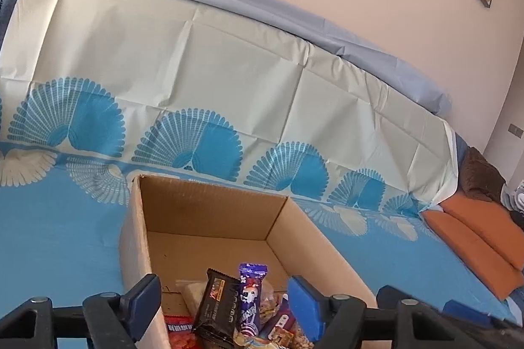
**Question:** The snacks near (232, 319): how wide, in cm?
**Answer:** 5.1 cm

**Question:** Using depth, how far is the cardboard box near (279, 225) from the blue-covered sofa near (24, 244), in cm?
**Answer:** 44.1 cm

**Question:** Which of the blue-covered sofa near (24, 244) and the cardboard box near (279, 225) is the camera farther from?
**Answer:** The cardboard box

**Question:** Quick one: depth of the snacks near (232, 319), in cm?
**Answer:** 35.4 cm

